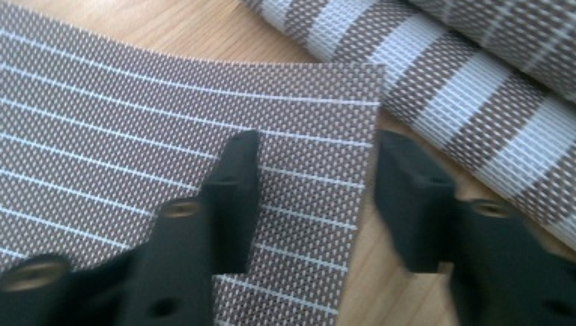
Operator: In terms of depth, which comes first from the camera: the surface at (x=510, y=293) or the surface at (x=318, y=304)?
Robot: the surface at (x=510, y=293)
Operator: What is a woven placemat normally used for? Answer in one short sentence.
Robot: It is normally used to protect a table under plates and dishes.
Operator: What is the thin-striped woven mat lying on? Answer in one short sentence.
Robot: It is lying on a wooden surface.
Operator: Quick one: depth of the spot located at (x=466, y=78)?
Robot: 9.3 cm
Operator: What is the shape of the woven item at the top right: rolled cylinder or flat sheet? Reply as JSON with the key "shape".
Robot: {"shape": "rolled cylinder"}
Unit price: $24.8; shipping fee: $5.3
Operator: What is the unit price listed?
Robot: $24.8
